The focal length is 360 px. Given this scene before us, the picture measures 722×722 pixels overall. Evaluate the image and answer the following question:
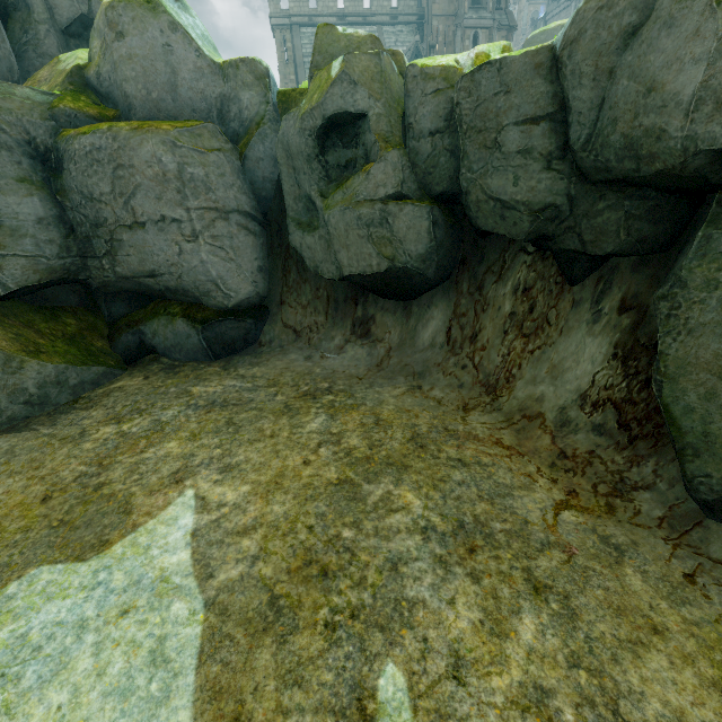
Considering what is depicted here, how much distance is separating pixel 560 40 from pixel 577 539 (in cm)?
671

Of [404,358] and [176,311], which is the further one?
[176,311]

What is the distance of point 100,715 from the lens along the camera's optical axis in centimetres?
335

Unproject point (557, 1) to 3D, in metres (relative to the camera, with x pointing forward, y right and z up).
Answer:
(47.94, 26.14, 47.71)

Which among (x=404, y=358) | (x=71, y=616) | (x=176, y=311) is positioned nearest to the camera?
(x=71, y=616)

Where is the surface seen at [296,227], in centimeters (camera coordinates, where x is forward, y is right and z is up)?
(974, -175, 361)

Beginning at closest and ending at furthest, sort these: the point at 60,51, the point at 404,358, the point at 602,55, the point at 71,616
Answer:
the point at 71,616, the point at 602,55, the point at 404,358, the point at 60,51

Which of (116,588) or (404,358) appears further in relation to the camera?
(404,358)

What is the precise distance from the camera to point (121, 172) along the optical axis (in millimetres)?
8688

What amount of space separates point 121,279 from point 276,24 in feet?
148

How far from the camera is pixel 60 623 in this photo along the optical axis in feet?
13.5

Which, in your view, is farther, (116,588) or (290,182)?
(290,182)

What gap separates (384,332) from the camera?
9781mm

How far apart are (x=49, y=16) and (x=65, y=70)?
14.1ft

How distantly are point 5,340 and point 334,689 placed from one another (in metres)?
9.71

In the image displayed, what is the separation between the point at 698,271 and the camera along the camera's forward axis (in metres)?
4.65

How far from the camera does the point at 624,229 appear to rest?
531cm

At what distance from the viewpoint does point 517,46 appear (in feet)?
211

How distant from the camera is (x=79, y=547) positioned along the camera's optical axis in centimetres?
500

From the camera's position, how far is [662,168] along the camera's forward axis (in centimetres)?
416

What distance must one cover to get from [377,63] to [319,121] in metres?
1.63

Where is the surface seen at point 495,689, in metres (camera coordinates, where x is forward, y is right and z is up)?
(3.36, 1.25, -3.06)

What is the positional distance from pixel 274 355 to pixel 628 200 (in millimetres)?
8449
